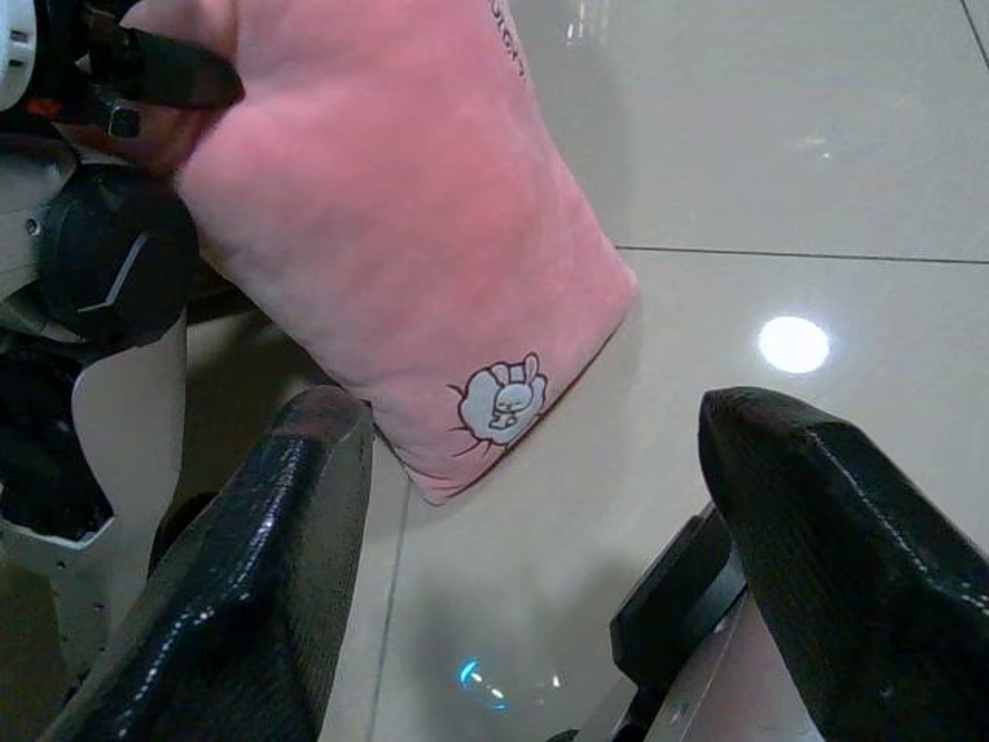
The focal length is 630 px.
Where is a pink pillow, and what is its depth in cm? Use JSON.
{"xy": [387, 194], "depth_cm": 33.7}
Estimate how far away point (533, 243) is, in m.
0.40
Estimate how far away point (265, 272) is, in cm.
34.8
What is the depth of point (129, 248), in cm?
28.3
